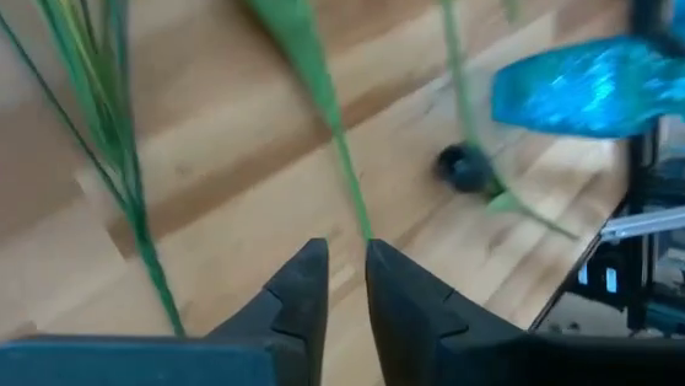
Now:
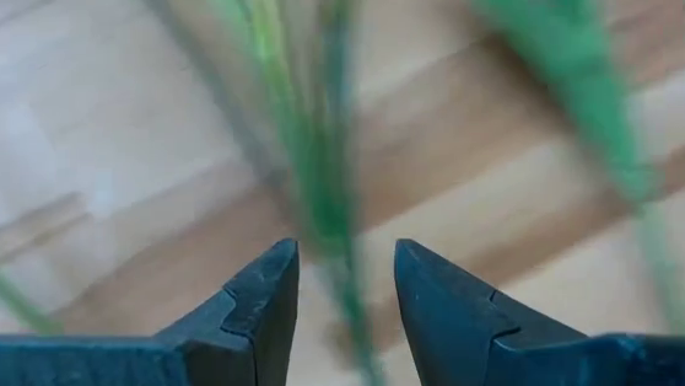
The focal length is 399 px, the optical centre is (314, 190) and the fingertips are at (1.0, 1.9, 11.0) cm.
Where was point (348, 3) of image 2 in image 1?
out of view
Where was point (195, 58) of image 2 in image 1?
out of view
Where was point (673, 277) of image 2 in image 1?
[359, 182]
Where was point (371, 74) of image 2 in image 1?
[141, 6]
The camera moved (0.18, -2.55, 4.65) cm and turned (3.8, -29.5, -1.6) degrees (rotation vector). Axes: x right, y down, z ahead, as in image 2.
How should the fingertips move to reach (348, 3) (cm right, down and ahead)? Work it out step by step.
Match in image 1: out of view, so can't triangulate
Estimated depth ≈ 13.6 cm
Right of the camera = (x - centre x) · depth / focal length = (348 - 314) · 13.6 / 399 = 1.2 cm
Down from the camera = (y - centre y) · depth / focal length = (3 - 190) · 13.6 / 399 = -6.4 cm
Offset = (right, down, depth) - fingertips = (1.2, -6.4, 13.6) - (1.0, 1.9, 11.0) = (0.2, -8.3, 2.6) cm
Between the fingers? no
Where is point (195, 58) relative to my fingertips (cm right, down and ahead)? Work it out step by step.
Match in image 1: out of view, so can't triangulate
Estimated depth ≈ 13.1 cm
Right of the camera = (x - centre x) · depth / focal length = (195 - 314) · 13.1 / 399 = -3.9 cm
Down from the camera = (y - centre y) · depth / focal length = (58 - 190) · 13.1 / 399 = -4.3 cm
Offset = (right, down, depth) - fingertips = (-3.9, -4.3, 13.1) - (1.0, 1.9, 11.0) = (-4.9, -6.2, 2.1) cm
Between the fingers? no
